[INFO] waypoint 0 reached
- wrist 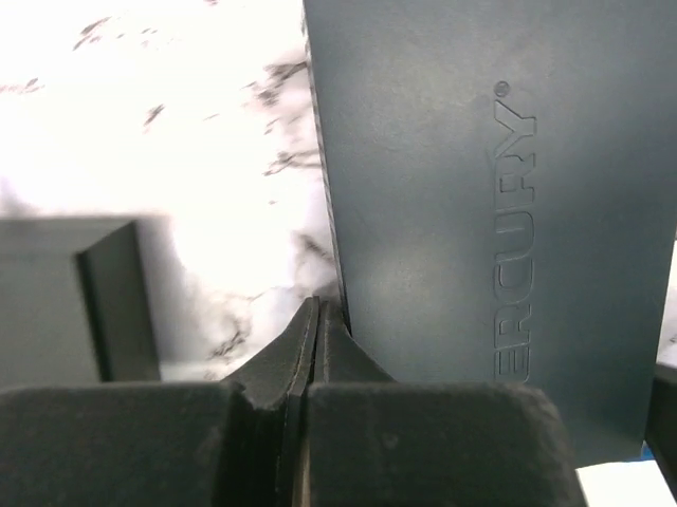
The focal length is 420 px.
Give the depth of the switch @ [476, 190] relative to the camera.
10.8 centimeters

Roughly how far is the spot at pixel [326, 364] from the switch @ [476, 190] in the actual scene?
6.0 centimeters

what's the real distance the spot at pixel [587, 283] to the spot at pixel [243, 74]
11.9 centimeters

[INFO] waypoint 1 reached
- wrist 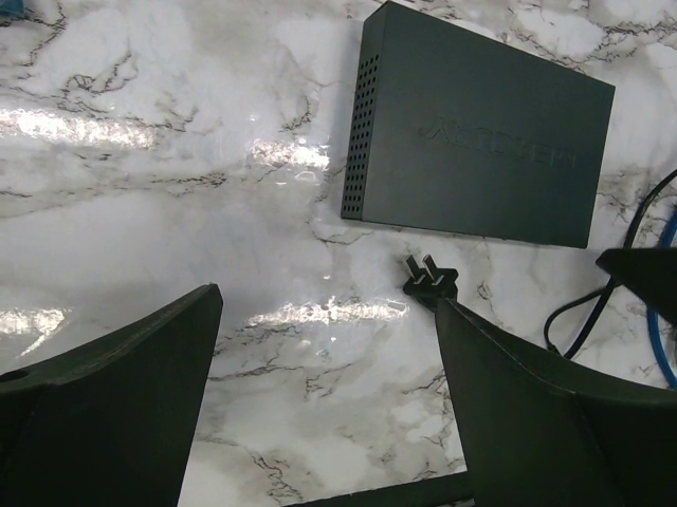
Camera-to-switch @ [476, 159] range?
21.1 centimeters

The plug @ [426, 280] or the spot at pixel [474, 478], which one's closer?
the spot at pixel [474, 478]

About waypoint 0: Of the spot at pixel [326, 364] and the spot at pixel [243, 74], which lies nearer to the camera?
the spot at pixel [326, 364]

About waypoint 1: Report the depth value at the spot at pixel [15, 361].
16.6 centimeters

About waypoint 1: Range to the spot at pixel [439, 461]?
26.4 centimeters

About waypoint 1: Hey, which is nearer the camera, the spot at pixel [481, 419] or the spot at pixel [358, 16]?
the spot at pixel [481, 419]

